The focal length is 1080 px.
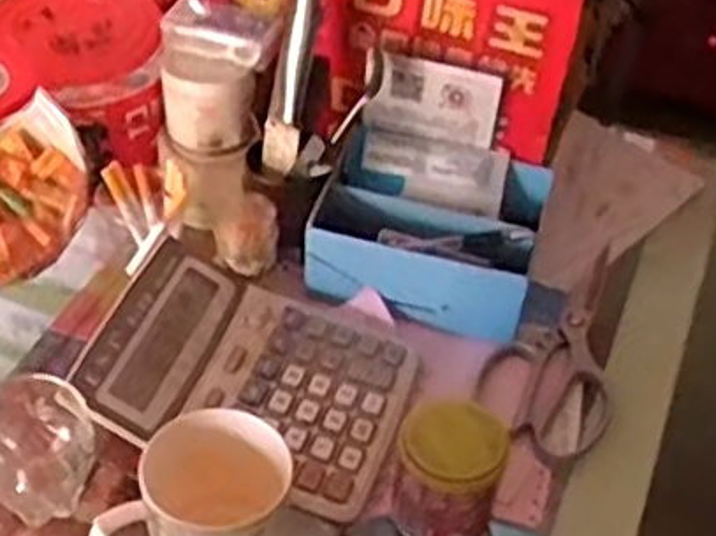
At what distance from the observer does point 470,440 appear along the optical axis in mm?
614

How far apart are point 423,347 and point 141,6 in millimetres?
333

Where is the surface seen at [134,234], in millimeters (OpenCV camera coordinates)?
(-160, -23, 781)

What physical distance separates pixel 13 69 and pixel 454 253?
1.038ft

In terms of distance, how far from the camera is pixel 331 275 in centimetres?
76.3

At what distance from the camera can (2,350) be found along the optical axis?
4.795ft

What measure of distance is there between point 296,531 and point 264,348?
0.435ft

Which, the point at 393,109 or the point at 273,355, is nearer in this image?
the point at 273,355

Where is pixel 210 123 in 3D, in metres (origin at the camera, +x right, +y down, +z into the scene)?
(-0.105, -0.102, 0.784)

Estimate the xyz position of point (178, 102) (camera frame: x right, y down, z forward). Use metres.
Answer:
(-0.127, -0.117, 0.783)

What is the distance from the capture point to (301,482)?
25.82 inches

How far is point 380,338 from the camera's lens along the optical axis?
743mm

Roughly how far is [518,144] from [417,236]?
9.8cm

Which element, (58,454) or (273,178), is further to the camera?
(273,178)

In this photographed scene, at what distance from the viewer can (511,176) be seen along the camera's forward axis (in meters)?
0.790

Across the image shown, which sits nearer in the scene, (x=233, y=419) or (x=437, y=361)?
(x=233, y=419)

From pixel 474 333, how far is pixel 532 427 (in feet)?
0.255

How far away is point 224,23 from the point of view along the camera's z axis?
78.6 cm

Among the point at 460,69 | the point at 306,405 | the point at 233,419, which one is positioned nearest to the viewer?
the point at 233,419

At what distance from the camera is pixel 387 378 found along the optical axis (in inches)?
28.38

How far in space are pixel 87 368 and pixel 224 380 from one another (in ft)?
0.285

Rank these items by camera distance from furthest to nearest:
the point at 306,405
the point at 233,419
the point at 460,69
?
1. the point at 460,69
2. the point at 306,405
3. the point at 233,419

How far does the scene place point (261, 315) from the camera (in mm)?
736
